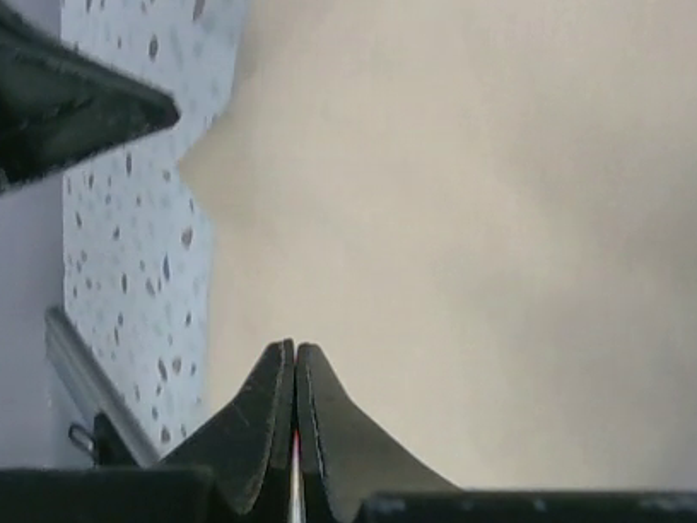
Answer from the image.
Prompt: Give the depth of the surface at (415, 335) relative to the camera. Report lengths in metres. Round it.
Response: Around 0.32 meters

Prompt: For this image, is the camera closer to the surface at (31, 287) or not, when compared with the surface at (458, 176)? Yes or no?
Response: No

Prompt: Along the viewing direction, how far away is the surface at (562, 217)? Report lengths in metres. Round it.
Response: Around 0.26 meters

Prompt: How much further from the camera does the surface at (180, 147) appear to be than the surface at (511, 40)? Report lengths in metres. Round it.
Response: Around 0.23 meters

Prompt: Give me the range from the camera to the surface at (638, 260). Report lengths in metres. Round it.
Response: Around 0.24 meters

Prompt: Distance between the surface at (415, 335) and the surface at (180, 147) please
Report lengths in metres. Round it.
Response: Around 0.26 meters

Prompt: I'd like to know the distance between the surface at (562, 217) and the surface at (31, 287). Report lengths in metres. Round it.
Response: Around 0.74 meters

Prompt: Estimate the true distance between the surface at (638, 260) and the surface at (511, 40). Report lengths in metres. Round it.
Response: Around 0.10 meters

